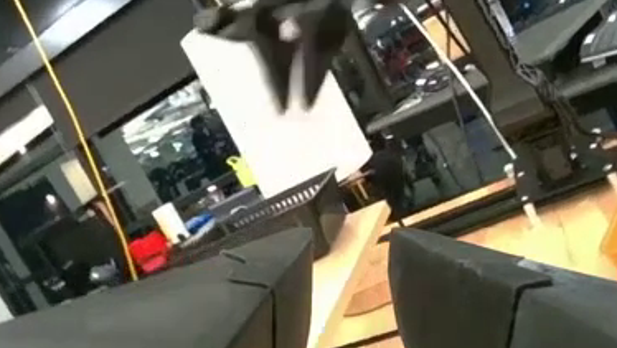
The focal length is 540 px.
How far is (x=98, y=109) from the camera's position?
3307mm

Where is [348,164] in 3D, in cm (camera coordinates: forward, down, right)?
(66.9, -1.3, 5.0)

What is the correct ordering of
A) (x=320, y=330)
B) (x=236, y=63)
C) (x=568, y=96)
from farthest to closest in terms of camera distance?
(x=568, y=96) > (x=236, y=63) > (x=320, y=330)

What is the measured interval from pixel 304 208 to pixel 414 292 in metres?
0.37

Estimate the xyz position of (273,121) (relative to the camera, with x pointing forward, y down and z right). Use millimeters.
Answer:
(653, -65, -44)

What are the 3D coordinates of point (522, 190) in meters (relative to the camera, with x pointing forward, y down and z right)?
(0.738, 0.023, 0.294)

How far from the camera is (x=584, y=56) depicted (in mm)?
971

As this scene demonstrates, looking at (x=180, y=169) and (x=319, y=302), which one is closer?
(x=319, y=302)

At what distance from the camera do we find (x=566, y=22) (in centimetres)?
119.9

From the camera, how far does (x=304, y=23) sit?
0.42 meters

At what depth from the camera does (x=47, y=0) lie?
3213 mm

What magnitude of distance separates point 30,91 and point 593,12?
3.32 m

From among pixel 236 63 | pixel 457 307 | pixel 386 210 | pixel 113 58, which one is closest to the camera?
pixel 457 307

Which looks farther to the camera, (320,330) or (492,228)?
(492,228)

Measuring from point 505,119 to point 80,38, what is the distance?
3.12 metres

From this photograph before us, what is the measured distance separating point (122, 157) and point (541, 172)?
3.13 metres

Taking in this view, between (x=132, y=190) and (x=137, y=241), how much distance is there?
1056 mm

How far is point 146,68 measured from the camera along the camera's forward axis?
125.18 inches

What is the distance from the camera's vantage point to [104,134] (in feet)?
11.30

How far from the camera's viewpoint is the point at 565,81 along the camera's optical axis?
3.249 ft

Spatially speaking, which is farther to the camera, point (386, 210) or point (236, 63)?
point (236, 63)

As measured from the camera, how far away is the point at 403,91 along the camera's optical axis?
1.31 meters

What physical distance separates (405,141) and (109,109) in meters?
2.54
